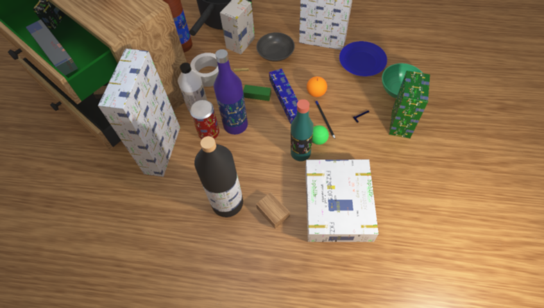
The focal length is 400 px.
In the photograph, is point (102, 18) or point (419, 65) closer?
point (102, 18)

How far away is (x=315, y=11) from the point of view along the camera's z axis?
126.4cm

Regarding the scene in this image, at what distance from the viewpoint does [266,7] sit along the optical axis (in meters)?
1.497

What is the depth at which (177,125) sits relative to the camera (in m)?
1.207

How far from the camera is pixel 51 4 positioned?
110.4 centimetres

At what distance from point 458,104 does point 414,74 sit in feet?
0.847

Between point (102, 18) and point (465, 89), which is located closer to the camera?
point (102, 18)

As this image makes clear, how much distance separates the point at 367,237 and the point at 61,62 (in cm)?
88.6

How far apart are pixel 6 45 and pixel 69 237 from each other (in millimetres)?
833

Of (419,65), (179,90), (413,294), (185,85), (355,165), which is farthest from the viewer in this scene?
(419,65)

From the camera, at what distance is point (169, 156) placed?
1172 millimetres

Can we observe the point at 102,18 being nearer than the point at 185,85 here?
Yes

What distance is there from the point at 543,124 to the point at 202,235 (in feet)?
3.437

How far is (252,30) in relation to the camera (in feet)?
4.510

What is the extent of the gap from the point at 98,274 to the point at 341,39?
3.317 ft

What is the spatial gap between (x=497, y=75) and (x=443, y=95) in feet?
0.666

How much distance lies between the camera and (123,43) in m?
0.966

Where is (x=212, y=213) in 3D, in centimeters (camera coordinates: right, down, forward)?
(-16.3, 16.1, 108.7)

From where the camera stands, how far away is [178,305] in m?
0.970

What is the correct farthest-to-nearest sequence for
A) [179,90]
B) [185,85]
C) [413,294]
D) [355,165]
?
[179,90]
[185,85]
[355,165]
[413,294]

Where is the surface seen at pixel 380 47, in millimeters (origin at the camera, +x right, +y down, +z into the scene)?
(365, -357, 1346)

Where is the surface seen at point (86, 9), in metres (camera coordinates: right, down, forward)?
(-0.470, -0.366, 1.013)

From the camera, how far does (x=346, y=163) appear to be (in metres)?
1.079
